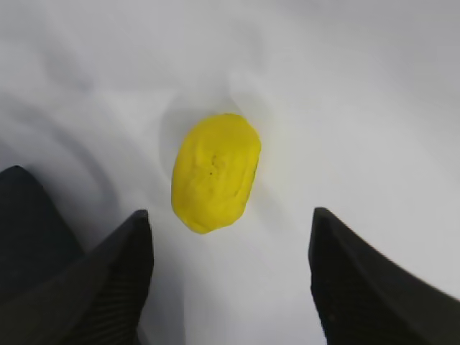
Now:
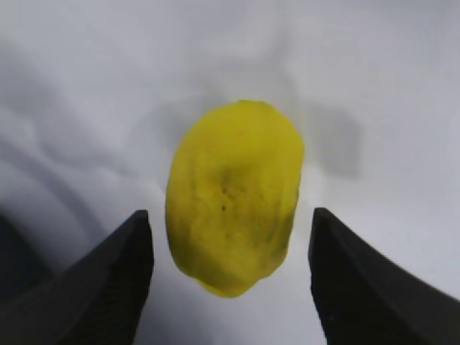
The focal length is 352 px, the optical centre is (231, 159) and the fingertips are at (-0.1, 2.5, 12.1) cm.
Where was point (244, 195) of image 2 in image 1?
[224, 167]
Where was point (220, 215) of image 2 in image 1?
[208, 178]
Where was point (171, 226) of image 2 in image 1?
[175, 180]
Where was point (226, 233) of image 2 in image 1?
[210, 188]
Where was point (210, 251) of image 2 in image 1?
[198, 199]
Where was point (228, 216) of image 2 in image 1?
[213, 178]
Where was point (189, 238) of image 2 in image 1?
[186, 190]
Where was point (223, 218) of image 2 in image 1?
[210, 180]
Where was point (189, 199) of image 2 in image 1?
[190, 166]
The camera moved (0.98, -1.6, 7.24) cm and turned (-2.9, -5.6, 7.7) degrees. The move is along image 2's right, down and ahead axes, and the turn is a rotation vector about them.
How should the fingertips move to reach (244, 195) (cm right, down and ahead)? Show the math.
In image 1: (224, 167)
Lens distortion: small
Without the rotation = (224, 167) rotated by (2.9, 5.6, -7.7) degrees = (258, 148)
Parallax in y = 148 − 195 = -47 px
Pixels from centre = 148 − 159 = -11 px
Depth = (focal length × move down − pixels from centre × move ahead) ÷ parallax = (352 × (-1.6) − (-11) × 7.24) ÷ (-47) = (-563.2 − (-79.64)) ÷ (-47) = -483.56 ÷ (-47) = 10.3 cm
Right of the camera = (x − centre x) × depth ÷ focal length = (244 − 231) × 10.3 ÷ 352 = 0.4 cm
Down from the camera = (y − centre y) × depth ÷ focal length = (195 − 159) × 10.3 ÷ 352 = 1.1 cm
Offset = (right, down, depth) − fingertips = (0.4, 1.1, 10.3) − (-0.1, 2.5, 12.1) = (0.5, -1.4, -1.8) cm
Between the fingers? no
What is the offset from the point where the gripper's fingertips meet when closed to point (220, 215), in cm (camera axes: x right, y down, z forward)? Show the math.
In image 1: (208, 178)
Lens distortion: small
Without the rotation = (208, 178) rotated by (2.9, 5.6, -7.7) degrees = (244, 161)
Parallax in y = 161 − 215 = -54 px
Pixels from centre = 161 − 159 = 2 px
Depth = (focal length × move down − pixels from centre × move ahead) ÷ parallax = (352 × (-1.6) − 2 × 7.24) ÷ (-54) = (-563.2 − 14.48) ÷ (-54) = -577.68 ÷ (-54) = 10.7 cm
Right of the camera = (x − centre x) × depth ÷ focal length = (220 − 231) × 10.7 ÷ 352 = -0.3 cm
Down from the camera = (y − centre y) × depth ÷ focal length = (215 − 159) × 10.7 ÷ 352 = 1.7 cm
Offset = (right, down, depth) − fingertips = (-0.3, 1.7, 10.7) − (-0.1, 2.5, 12.1) = (-0.2, -0.8, -1.4) cm
Between the fingers? maybe
